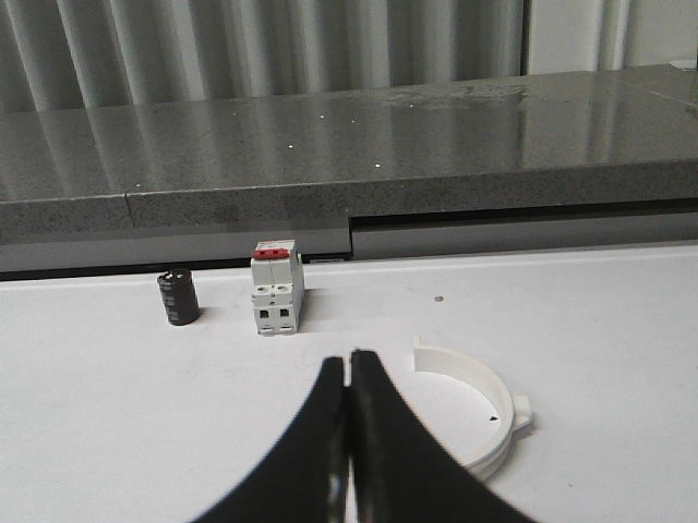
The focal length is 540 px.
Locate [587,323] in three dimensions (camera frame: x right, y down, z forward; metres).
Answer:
(0.205, 0.063, 0.458)

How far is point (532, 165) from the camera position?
1.788ft

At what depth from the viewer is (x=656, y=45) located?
1.03 metres

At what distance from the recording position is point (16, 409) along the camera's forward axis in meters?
0.42

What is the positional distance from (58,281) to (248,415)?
0.35m

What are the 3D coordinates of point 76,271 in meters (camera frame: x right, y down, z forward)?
(-0.310, 0.027, 0.624)

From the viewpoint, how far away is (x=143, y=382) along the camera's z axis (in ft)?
1.42

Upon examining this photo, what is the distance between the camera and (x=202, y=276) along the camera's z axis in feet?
1.96

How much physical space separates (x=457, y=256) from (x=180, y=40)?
0.77 m

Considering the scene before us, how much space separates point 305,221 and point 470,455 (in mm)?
326

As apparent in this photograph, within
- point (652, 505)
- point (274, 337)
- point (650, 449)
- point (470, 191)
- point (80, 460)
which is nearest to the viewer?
point (652, 505)

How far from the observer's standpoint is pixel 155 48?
1076 mm

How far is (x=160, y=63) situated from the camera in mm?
1090

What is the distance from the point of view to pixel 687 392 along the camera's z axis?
37.5 centimetres

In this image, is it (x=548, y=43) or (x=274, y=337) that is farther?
(x=548, y=43)

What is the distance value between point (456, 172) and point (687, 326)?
242mm

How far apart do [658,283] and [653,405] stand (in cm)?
18.0

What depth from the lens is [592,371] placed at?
15.88 inches

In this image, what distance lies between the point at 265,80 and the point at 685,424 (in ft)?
3.06

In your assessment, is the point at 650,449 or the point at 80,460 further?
the point at 80,460

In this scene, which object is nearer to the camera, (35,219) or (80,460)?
(80,460)

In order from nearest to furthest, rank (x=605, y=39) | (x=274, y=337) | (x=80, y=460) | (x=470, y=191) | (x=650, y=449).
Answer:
(x=650, y=449) → (x=80, y=460) → (x=274, y=337) → (x=470, y=191) → (x=605, y=39)

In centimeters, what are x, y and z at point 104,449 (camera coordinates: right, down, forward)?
(-16.5, 13.7, 37.1)
